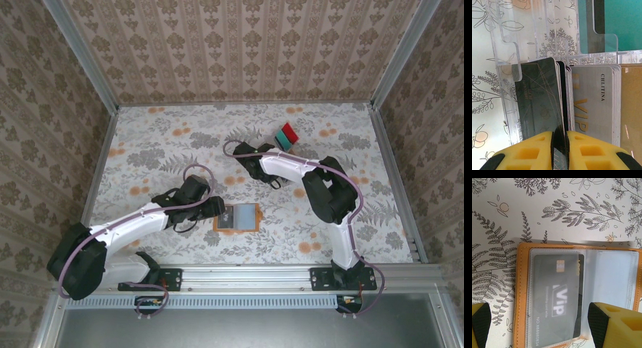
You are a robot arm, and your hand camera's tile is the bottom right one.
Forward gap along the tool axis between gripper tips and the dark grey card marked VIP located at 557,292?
roughly 4.3 cm
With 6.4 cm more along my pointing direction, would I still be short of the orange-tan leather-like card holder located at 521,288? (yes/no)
no
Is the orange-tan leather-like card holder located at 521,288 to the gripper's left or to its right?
left
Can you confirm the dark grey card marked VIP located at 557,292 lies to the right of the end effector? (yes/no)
yes
